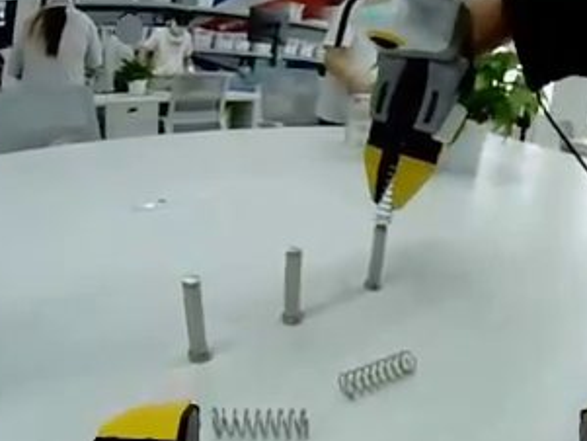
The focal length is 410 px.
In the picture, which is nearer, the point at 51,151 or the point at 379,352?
the point at 379,352

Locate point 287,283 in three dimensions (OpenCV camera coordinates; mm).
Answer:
(-5, 46, 301)

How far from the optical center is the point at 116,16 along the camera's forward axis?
14.680 feet

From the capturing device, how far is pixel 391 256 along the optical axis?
0.435 meters

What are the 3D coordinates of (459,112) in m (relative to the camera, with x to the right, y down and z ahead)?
(0.123, -0.084, 0.288)

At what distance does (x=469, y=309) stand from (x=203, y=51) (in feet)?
17.996

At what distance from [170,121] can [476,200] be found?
2622 mm

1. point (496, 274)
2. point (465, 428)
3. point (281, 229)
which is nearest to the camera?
point (465, 428)

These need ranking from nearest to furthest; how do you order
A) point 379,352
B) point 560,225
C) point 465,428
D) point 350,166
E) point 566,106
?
1. point 465,428
2. point 379,352
3. point 560,225
4. point 350,166
5. point 566,106

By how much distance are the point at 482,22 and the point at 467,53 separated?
3.4cm

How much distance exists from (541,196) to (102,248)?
807mm

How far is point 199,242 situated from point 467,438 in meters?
0.335

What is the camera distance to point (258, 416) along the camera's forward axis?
8.53 inches

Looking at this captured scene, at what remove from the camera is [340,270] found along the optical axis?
1.314 ft

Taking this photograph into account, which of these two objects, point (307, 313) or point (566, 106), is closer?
point (307, 313)

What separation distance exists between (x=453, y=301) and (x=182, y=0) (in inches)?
224.95

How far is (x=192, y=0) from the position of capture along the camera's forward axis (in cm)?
496.4

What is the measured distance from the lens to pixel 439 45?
0.846 ft

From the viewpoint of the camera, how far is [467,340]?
0.943 ft

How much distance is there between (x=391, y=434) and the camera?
0.203 m

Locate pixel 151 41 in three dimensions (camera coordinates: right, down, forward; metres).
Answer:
(-1.582, -1.809, 3.879)

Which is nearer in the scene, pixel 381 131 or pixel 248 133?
pixel 381 131

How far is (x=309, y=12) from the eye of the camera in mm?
5666
